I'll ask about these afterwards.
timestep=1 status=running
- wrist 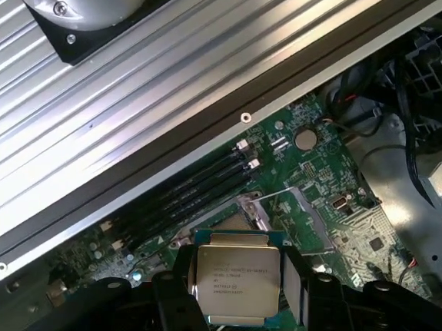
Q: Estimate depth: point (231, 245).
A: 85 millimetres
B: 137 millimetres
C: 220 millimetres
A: B: 137 millimetres
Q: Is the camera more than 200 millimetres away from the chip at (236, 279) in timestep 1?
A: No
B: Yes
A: A: No
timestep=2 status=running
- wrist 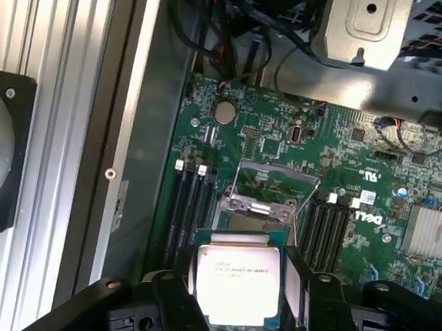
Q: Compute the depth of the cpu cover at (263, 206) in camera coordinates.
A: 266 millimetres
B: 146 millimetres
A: A: 266 millimetres
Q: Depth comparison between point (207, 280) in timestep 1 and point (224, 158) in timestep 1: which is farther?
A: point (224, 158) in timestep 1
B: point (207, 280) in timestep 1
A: A: point (224, 158) in timestep 1
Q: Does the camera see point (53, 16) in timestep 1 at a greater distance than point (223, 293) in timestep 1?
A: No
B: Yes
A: B: Yes
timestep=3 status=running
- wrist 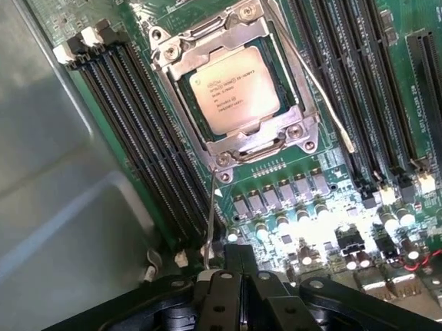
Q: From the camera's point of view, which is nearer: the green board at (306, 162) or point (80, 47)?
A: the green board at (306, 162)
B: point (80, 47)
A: B: point (80, 47)
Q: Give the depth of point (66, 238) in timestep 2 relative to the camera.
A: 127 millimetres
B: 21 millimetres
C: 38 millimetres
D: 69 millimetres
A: A: 127 millimetres
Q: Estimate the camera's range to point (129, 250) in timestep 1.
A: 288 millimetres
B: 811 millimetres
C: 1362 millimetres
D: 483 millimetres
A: A: 288 millimetres
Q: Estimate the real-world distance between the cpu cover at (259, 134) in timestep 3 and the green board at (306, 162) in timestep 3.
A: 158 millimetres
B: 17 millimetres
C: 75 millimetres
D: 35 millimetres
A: D: 35 millimetres
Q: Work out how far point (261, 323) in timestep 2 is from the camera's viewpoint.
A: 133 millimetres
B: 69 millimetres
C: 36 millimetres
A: A: 133 millimetres
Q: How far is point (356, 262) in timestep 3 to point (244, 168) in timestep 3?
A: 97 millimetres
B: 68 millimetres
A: A: 97 millimetres
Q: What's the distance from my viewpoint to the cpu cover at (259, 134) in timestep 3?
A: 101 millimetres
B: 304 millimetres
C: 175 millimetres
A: C: 175 millimetres
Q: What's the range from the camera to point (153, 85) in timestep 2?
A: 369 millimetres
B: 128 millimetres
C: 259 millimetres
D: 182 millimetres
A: D: 182 millimetres
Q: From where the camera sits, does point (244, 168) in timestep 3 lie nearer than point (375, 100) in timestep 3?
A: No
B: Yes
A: A: No
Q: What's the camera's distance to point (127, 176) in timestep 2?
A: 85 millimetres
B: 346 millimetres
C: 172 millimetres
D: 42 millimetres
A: C: 172 millimetres
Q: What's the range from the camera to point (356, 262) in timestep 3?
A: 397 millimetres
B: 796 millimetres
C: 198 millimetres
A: C: 198 millimetres
